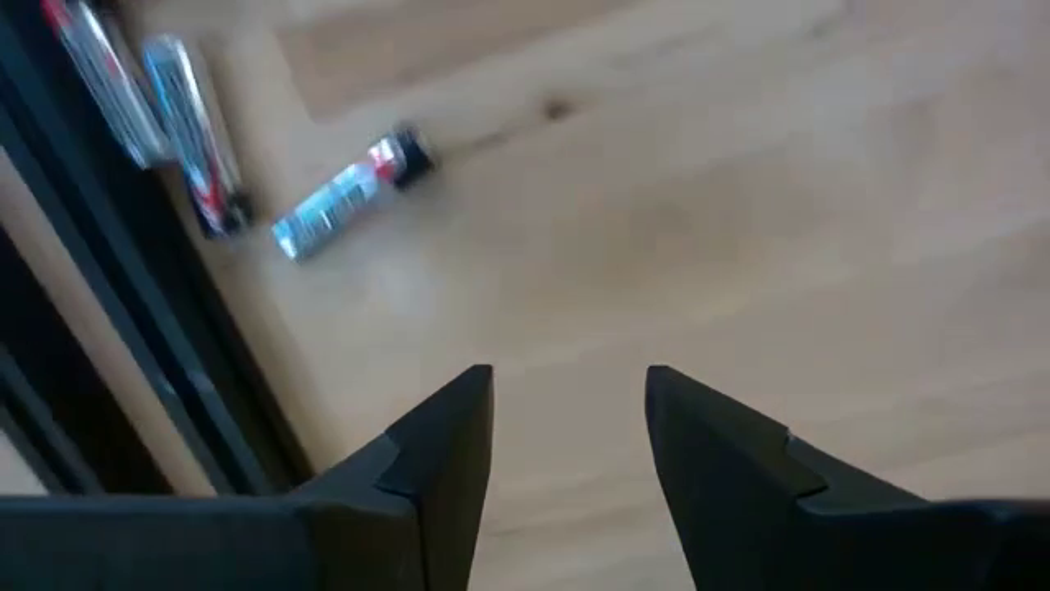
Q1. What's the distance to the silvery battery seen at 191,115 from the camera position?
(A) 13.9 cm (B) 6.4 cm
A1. (A) 13.9 cm

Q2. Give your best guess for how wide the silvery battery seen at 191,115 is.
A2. 1.4 cm.

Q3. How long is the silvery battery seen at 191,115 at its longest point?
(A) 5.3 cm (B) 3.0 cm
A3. (A) 5.3 cm

